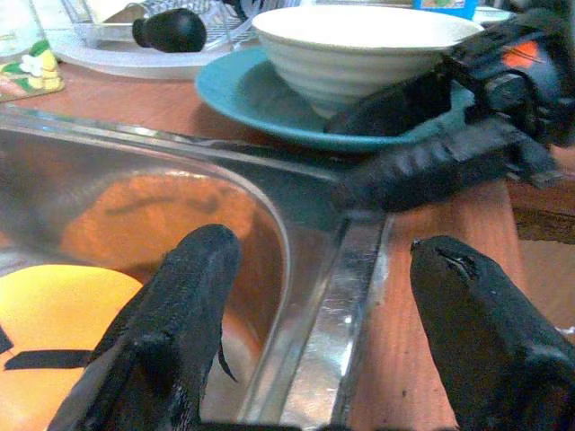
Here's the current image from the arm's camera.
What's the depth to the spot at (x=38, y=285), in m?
~0.338 m

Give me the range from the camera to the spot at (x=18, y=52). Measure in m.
~0.341 m

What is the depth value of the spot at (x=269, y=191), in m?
~0.213 m

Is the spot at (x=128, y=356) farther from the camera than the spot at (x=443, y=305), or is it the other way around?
the spot at (x=443, y=305)

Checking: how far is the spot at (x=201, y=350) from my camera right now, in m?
~0.071 m

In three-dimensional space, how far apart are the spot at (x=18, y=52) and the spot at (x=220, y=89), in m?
~0.223 m

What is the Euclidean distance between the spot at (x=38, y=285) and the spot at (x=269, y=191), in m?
~0.267 m

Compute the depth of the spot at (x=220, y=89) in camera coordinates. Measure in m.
~0.272 m

